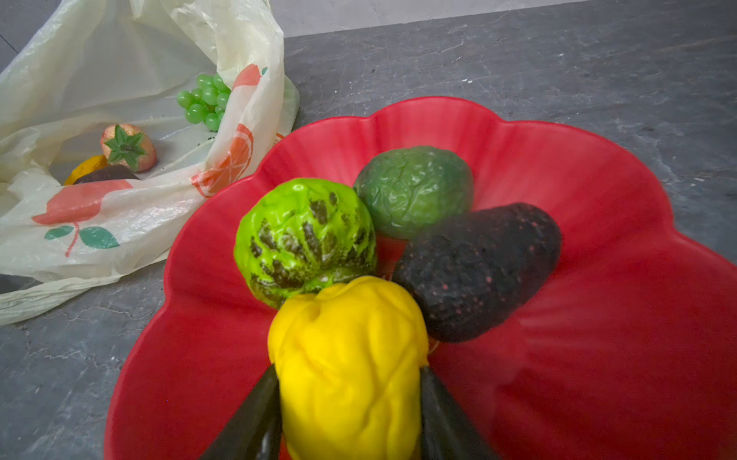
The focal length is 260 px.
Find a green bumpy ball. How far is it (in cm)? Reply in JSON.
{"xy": [305, 237], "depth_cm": 10.8}
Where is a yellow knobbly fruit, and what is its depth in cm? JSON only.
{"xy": [346, 336], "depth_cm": 7.6}
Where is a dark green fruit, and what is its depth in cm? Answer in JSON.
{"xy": [480, 262], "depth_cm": 10.4}
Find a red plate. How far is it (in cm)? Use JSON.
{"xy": [605, 374], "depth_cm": 10.1}
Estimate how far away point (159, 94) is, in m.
0.335
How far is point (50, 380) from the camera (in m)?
0.181
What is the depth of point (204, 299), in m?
0.137
